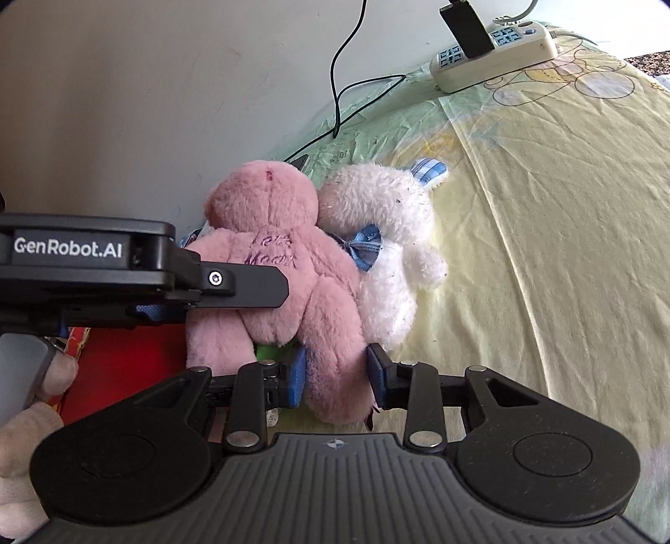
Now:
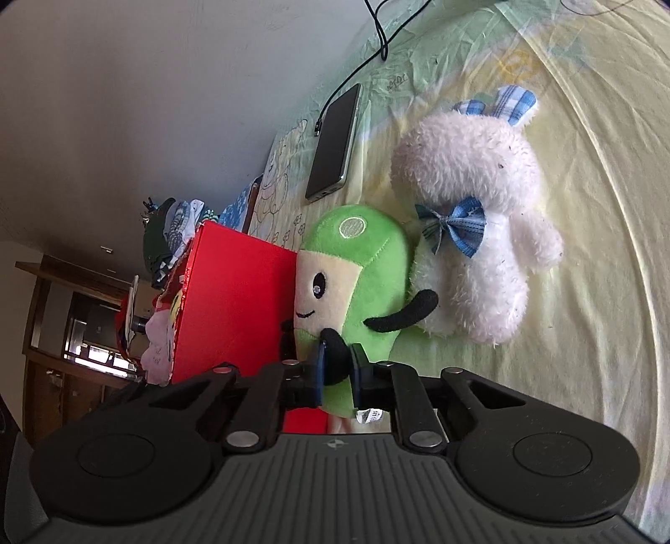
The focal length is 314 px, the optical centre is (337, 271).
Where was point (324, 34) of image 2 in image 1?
[290, 106]
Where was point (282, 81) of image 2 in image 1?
[241, 142]
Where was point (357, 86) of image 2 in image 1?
[305, 156]
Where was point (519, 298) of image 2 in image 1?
[407, 309]
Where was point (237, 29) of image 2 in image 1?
[218, 82]
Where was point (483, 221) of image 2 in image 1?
[379, 243]
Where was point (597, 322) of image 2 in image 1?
[479, 333]
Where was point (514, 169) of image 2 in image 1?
[409, 204]
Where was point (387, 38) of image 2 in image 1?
[342, 119]
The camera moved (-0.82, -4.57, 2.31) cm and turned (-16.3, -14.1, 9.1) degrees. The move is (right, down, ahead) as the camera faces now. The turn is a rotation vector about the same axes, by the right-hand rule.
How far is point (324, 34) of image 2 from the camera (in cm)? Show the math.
Same point in image 1: (290, 106)
Lens distortion: too large to triangulate
Estimated depth ~ 41.6 cm
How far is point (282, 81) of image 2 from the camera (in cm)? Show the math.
Same point in image 1: (241, 142)
Lens distortion: too large to triangulate
Estimated depth ~ 52.0 cm
